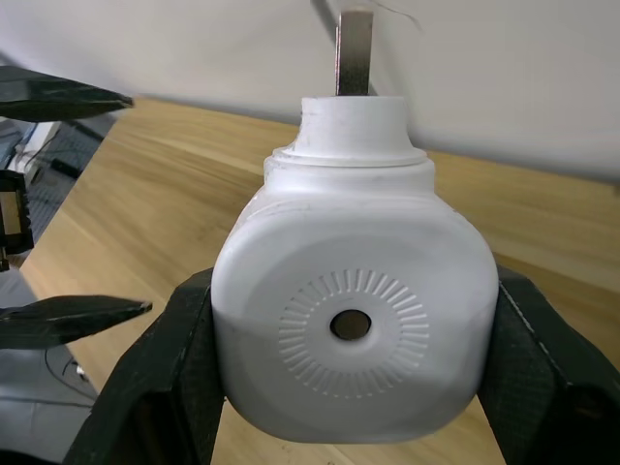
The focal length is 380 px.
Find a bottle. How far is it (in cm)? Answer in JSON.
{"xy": [354, 286], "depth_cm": 7.2}
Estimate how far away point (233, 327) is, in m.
0.073
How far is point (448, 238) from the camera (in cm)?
6.9
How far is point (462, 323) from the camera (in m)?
0.072
